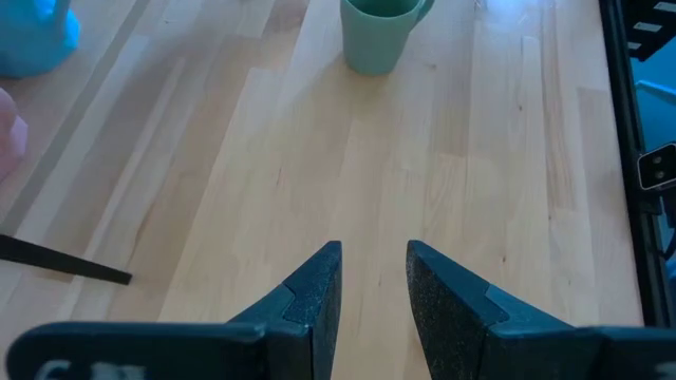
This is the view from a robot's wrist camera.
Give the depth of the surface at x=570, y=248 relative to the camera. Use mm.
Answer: 368
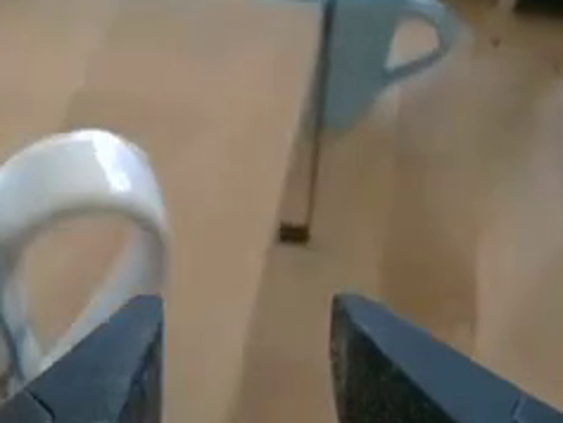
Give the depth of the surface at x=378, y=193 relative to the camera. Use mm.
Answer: 444
